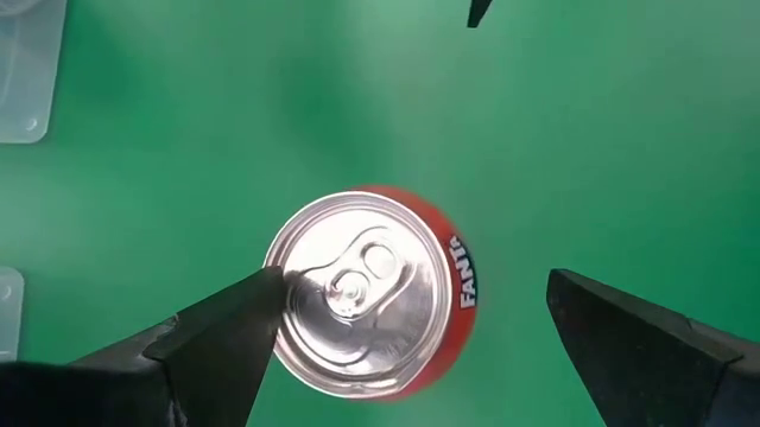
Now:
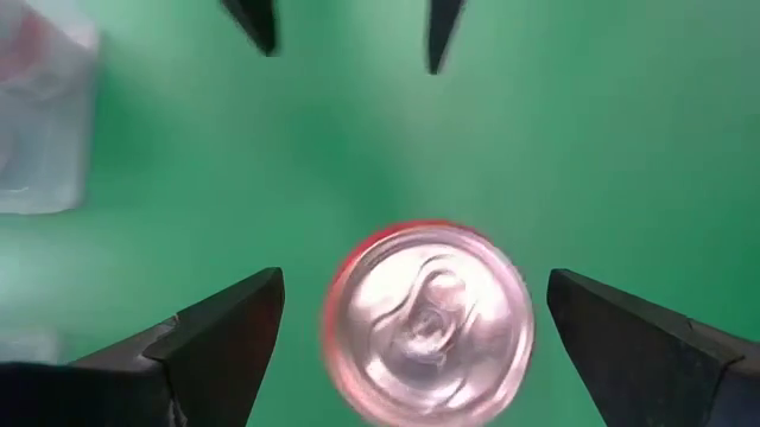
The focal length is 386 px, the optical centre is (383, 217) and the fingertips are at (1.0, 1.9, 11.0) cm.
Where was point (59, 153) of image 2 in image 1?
[25, 81]
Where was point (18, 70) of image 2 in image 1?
out of view
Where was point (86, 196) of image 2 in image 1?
[50, 130]
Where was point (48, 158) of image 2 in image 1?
[12, 85]
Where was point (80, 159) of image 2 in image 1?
[48, 91]
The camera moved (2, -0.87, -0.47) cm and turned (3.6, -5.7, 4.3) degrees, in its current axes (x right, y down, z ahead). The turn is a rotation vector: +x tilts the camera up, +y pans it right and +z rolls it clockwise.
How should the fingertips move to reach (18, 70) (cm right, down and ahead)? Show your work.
In image 1: out of view, so can't triangulate
Depth by eye ≈ 21.0 cm
Right of the camera ≈ -20.1 cm
Down from the camera ≈ -8.1 cm
Offset = (right, down, depth) - fingertips = (-20.1, -8.1, 21.0) - (1.0, 1.9, 11.0) = (-21.1, -10.0, 10.0) cm
Would closing now pinch that exact spot? no
